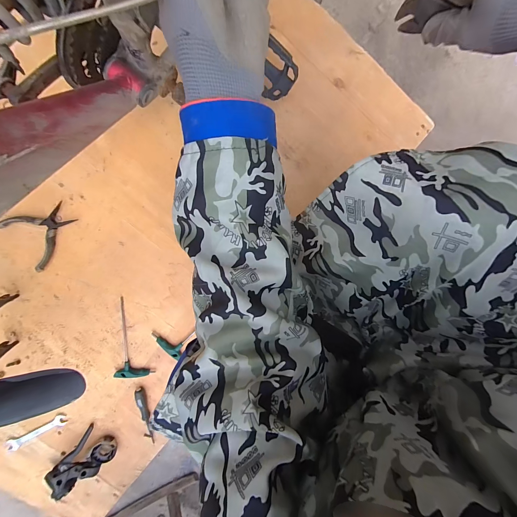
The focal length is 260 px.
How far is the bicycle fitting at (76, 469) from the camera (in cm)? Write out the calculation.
Edges: (110, 434), (53, 499)
True size ≈ 19.7 cm
Size in the image = sqrt((110 - 53)^2 + (499 - 434)^2) = 86 px
Distance = focal length * true size / size in the image = 260 * 19.7 / 86 = 59.6 cm
